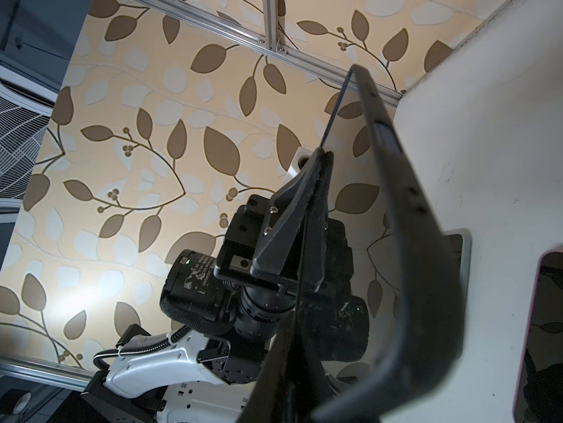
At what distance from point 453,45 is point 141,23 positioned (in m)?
0.844

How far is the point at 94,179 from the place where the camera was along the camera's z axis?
2.414 feet

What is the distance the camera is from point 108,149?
735 millimetres

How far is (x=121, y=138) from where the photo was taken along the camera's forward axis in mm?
735

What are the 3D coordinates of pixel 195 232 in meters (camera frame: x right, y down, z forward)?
(-0.250, 0.057, 0.745)

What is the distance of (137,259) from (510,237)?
844 millimetres

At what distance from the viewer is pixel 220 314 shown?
0.236 meters

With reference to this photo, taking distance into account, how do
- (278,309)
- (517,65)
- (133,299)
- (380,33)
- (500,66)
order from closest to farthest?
(278,309), (517,65), (500,66), (380,33), (133,299)

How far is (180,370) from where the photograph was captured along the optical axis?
29.9 centimetres

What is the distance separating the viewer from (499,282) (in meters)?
0.237

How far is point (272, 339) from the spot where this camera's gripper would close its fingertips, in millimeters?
176

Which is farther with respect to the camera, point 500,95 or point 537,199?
point 500,95

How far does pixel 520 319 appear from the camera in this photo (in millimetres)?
208

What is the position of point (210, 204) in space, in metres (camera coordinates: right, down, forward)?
(-0.207, -0.022, 0.743)

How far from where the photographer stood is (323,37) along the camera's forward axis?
2.014 ft

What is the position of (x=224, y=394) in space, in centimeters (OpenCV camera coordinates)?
(-9.4, 29.2, 42.5)

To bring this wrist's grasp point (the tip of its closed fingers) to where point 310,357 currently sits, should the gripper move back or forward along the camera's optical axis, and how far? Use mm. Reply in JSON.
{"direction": "back", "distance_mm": 20}

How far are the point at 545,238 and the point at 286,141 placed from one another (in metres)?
0.633

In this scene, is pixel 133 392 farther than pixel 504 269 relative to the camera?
Yes

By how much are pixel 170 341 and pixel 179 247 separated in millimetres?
452

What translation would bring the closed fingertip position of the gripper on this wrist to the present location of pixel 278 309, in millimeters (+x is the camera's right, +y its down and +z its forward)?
(-11, 31, 114)

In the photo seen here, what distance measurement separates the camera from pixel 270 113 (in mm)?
740

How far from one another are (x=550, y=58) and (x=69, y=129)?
3.384 feet

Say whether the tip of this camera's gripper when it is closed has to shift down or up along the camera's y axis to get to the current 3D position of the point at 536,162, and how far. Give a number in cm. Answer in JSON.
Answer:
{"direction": "up", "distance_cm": 9.9}

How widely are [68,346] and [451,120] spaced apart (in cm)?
109.3

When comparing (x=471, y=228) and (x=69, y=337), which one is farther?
(x=69, y=337)

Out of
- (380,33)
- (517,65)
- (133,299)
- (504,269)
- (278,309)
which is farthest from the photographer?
(133,299)
